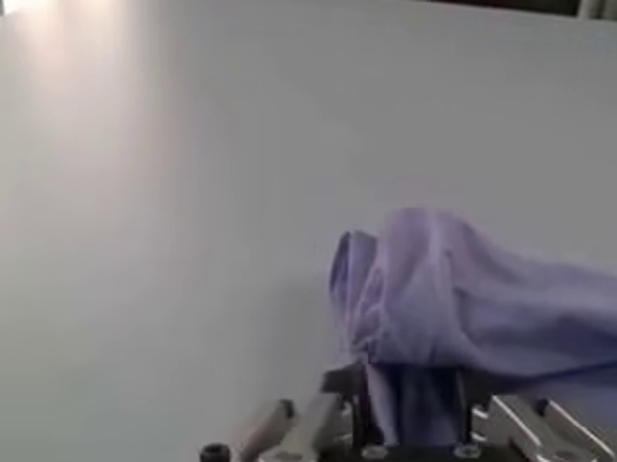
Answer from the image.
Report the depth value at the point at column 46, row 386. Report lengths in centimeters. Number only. 23.5
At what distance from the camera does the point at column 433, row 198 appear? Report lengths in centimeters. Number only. 32.0
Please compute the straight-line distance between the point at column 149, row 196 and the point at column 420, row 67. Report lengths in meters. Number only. 0.211
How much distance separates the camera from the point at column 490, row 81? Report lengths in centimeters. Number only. 42.0
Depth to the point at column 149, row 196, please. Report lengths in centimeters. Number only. 32.1
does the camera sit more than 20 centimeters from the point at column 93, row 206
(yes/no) yes
